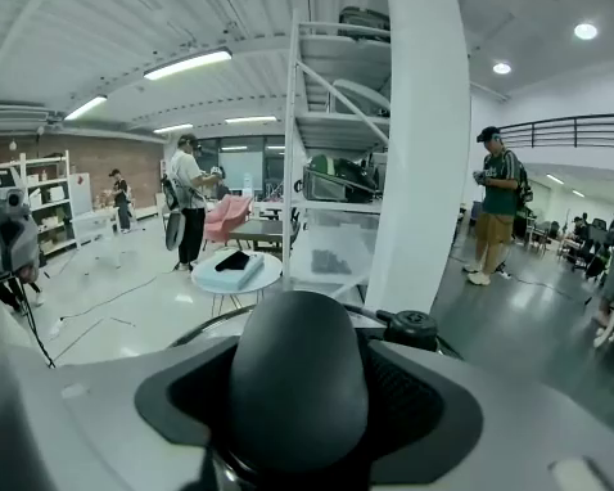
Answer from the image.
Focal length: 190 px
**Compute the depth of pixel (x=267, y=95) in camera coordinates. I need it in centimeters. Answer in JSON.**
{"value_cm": 343.7}

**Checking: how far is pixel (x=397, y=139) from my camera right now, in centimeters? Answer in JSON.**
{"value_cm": 67.0}

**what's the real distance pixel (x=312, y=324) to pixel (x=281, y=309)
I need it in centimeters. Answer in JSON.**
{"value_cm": 1.9}

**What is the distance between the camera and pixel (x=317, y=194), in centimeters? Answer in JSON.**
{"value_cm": 96.6}

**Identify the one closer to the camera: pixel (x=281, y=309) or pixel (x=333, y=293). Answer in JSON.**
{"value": "pixel (x=281, y=309)"}

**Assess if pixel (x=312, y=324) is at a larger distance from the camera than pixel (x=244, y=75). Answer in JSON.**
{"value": false}

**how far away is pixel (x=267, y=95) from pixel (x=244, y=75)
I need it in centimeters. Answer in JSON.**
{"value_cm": 93.5}

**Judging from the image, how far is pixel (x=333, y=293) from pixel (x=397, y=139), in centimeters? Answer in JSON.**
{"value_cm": 82.5}

